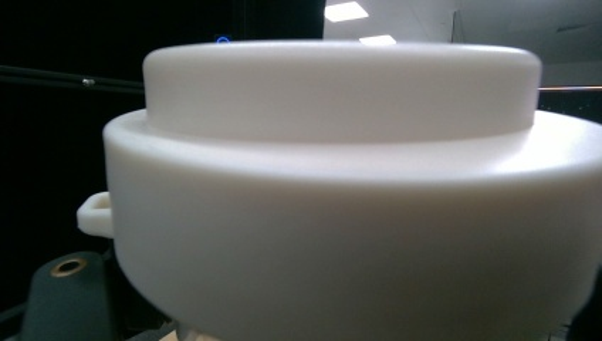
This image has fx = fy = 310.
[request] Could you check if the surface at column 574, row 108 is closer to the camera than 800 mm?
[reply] No
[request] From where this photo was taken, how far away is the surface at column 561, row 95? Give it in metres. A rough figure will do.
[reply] 1.54 m
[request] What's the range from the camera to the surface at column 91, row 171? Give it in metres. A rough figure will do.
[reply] 0.91 m
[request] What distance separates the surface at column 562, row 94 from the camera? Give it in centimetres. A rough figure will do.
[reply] 153 cm
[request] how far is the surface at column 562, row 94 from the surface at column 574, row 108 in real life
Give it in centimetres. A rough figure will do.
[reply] 9 cm
